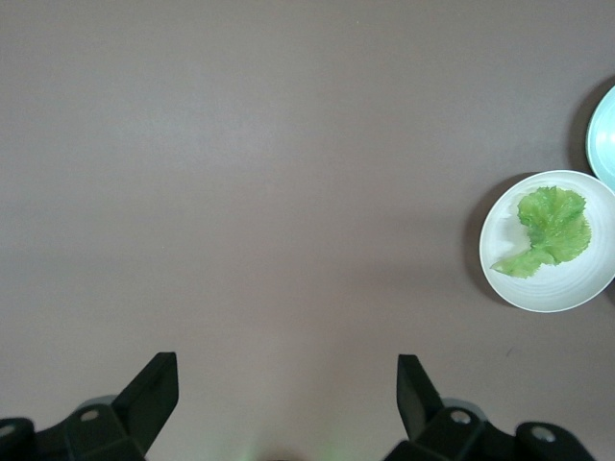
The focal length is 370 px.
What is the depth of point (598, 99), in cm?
55.9
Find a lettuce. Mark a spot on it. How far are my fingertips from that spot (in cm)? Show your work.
Where the fingertips would meet: at (287, 375), depth ≈ 16.4 cm
Lettuce: at (553, 220), depth ≈ 57.3 cm
Forward = object depth - fingertip depth = 57.3 - 16.4 = 40.9 cm
Right of the fingertips ≈ 38.8 cm
Down from the fingertips ≈ -8.4 cm
Distance = √(forward² + right² + down²) = √(40.9² + 38.8² + (-8.4)²) = 57.0 cm
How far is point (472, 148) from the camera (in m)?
0.579
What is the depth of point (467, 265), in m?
0.612
